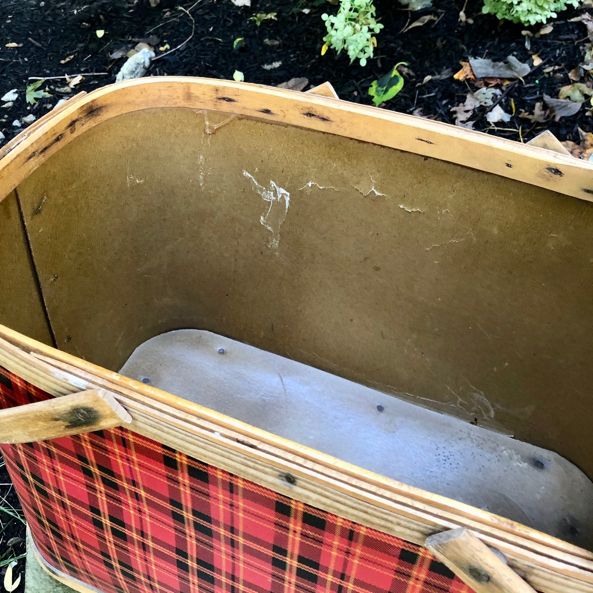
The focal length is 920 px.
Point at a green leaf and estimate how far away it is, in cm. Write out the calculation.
Position in the image: (386, 86)
Edges: (372, 102), (406, 63)
Apparent size = √((406 - 372)² + (102 - 63)²) = 52 px
Real size ≈ 6.4 cm
Depth = focal length · real size / apparent size = 920 · 6.4 / 52 = 113.2 cm
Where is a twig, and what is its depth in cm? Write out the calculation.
Position in the image: (68, 76)
Edges: (25, 80), (108, 73)
Apparent size = √((108 - 25)² + (80 - 73)²) = 83 px
Real size ≈ 11.5 cm
Depth = focal length · real size / apparent size = 920 · 11.5 / 83 = 127.5 cm
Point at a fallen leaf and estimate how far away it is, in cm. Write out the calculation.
Position in the image: (499, 68)
Edges: (471, 67), (529, 69)
Apparent size = √((529 - 471)² + (69 - 67)²) = 58 px
Real size ≈ 7.5 cm
Depth = focal length · real size / apparent size = 920 · 7.5 / 58 = 119.0 cm
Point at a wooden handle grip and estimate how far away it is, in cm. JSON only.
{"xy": [35, 414], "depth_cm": 70.0}
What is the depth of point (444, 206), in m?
0.90
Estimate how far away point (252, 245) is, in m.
0.99
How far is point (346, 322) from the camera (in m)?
0.99
